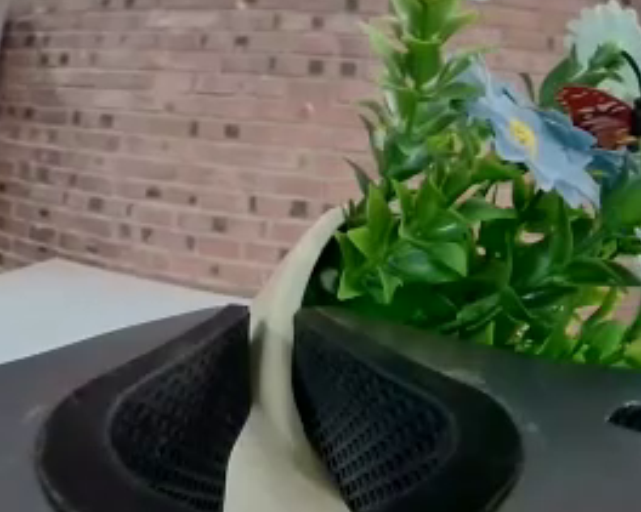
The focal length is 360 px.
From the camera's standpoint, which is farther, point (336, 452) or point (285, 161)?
point (285, 161)

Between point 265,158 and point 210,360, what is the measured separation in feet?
2.661

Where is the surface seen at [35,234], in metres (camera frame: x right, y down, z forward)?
(-0.821, -0.011, 0.901)

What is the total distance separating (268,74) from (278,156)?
0.208m

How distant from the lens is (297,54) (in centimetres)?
79.1

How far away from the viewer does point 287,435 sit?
10.6 cm

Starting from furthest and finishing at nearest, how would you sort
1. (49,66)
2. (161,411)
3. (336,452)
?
1. (49,66)
2. (336,452)
3. (161,411)

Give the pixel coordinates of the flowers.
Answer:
(520, 214)

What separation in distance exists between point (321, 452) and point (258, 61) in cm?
87.6

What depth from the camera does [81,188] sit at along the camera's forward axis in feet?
2.849

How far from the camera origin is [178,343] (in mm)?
81

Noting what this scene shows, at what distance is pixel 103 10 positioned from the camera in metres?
0.746

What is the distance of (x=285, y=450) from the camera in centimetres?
10.6

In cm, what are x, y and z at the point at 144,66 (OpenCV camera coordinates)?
(-45.8, -47.4, 79.0)

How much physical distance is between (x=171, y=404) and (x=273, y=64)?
87.5 cm

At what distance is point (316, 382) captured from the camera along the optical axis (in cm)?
10.2

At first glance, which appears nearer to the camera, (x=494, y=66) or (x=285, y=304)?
(x=285, y=304)

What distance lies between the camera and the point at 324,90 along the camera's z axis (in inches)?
32.02
